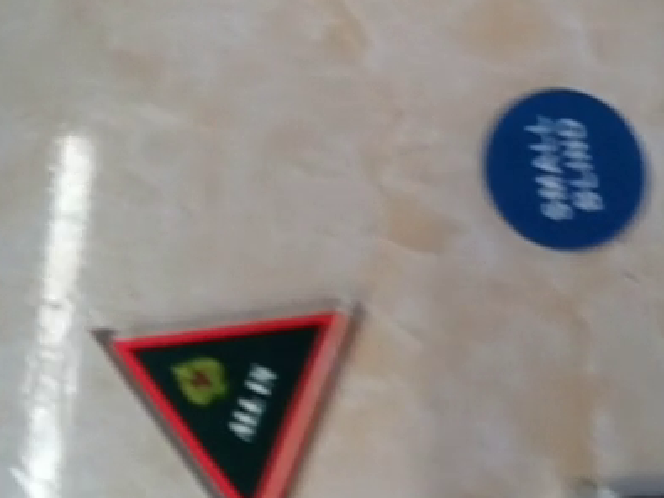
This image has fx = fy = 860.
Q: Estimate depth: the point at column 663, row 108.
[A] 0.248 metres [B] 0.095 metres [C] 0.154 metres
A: [A] 0.248 metres
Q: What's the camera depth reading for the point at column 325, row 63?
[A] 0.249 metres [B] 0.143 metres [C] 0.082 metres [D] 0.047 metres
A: [A] 0.249 metres
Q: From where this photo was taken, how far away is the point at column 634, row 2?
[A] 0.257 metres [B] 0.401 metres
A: [A] 0.257 metres
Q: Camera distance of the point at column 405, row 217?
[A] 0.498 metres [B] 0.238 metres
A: [B] 0.238 metres
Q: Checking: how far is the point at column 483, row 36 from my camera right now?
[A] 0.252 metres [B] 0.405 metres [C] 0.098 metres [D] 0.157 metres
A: [A] 0.252 metres
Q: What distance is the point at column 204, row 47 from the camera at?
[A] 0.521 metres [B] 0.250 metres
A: [B] 0.250 metres
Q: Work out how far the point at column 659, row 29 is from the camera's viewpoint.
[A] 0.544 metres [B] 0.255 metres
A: [B] 0.255 metres
